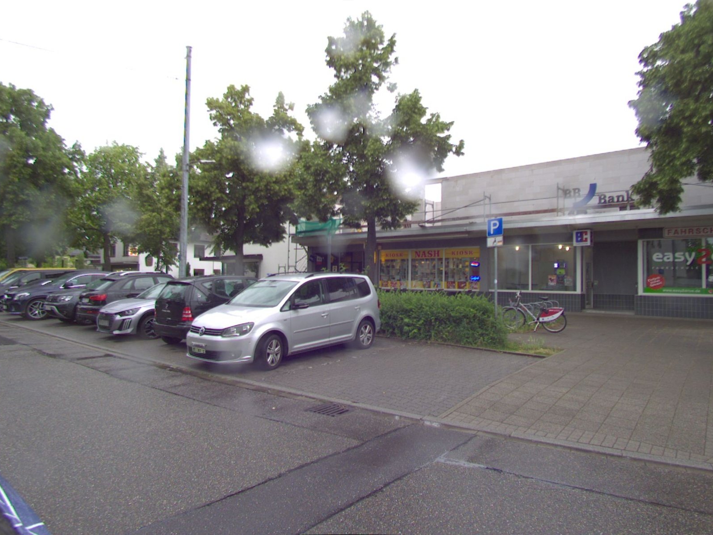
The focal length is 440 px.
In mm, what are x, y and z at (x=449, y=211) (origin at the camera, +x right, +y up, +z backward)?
(4609, 2699, -21979)

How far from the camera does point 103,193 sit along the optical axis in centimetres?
3242

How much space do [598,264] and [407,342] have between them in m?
12.9

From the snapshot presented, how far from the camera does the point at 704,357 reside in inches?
332

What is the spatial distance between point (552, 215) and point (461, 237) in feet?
13.7

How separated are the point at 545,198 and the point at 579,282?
3.67 metres

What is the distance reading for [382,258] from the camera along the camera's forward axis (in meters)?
25.0

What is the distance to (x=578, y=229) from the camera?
1797 cm

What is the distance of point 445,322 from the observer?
1049 centimetres

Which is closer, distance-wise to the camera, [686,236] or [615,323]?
[615,323]

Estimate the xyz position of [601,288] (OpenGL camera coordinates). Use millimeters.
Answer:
(10609, -879, -19359)

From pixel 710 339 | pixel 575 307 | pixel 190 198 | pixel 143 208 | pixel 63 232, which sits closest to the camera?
pixel 710 339

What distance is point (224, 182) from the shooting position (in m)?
20.3

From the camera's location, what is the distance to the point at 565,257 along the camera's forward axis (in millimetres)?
22248

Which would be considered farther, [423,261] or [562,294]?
[423,261]

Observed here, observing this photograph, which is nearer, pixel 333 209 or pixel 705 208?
pixel 705 208

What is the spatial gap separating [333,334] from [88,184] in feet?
105

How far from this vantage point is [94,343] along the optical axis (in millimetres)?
10813

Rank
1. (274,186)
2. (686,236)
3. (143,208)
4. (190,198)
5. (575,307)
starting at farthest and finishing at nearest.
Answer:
(143,208)
(190,198)
(274,186)
(575,307)
(686,236)

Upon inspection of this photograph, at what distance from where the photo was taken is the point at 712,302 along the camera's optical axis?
15766 mm

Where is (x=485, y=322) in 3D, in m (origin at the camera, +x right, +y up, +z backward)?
(2.98, -1.22, -10.28)

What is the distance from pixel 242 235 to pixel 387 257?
7963mm

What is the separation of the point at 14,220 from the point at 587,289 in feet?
101
